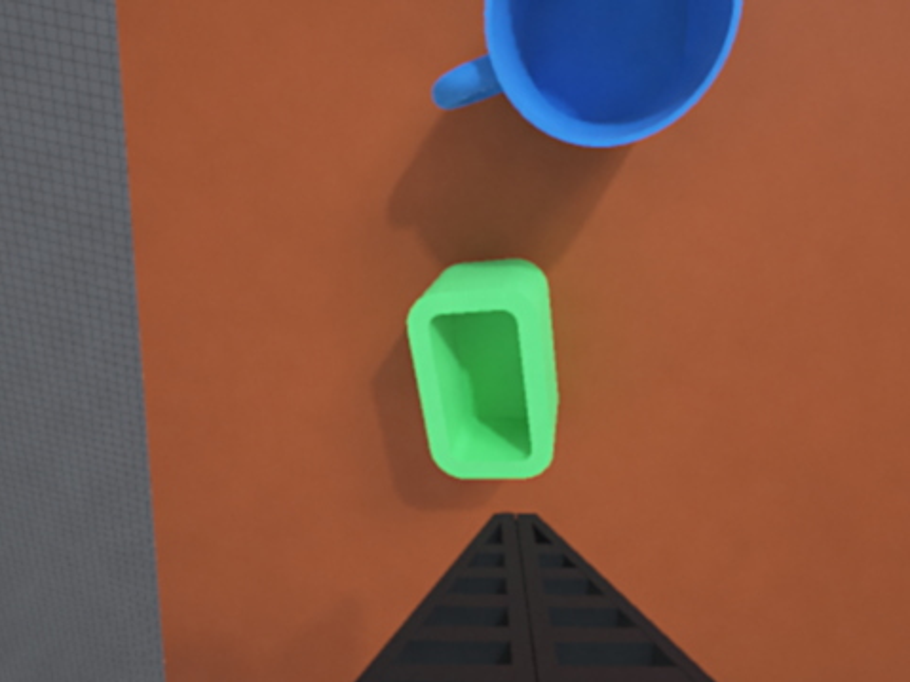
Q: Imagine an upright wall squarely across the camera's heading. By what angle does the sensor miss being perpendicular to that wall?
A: 26 deg
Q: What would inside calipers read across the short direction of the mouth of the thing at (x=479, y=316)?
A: 0.038 metres
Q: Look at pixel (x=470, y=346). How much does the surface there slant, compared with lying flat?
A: 0 deg
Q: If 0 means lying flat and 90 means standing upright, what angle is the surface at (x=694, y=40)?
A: 83 deg
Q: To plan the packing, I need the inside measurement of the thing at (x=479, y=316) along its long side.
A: 0.073 metres
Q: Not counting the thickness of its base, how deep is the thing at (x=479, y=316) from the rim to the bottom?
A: 0.040 metres
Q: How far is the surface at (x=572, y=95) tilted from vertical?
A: 90 deg
